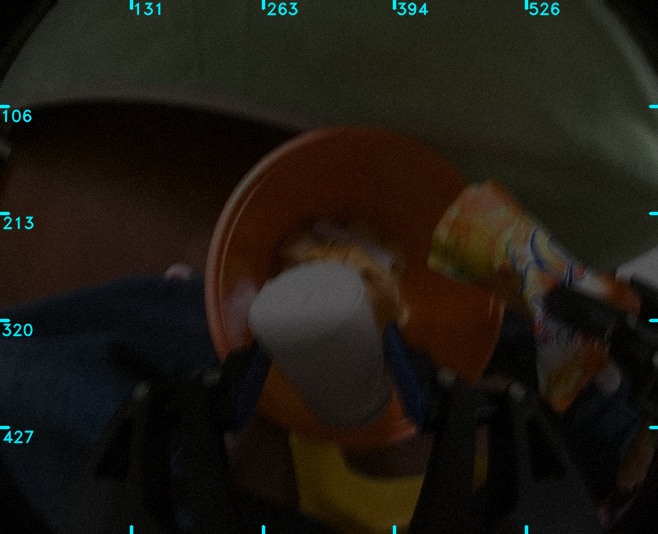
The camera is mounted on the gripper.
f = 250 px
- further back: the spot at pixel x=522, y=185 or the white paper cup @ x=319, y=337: the spot at pixel x=522, y=185
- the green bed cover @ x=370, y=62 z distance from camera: 0.113 m
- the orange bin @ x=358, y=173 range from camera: 0.208 m
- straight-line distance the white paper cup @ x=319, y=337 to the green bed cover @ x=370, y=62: 0.151 m
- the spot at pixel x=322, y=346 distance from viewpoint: 0.080 m
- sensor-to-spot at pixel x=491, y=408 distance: 0.058 m
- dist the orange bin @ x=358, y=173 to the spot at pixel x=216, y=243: 0.133 m
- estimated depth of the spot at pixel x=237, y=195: 0.145 m
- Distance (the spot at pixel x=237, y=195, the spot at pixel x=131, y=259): 0.408 m
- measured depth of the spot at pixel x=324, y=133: 0.153 m
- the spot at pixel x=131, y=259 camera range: 0.381 m
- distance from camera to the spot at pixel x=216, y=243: 0.140 m
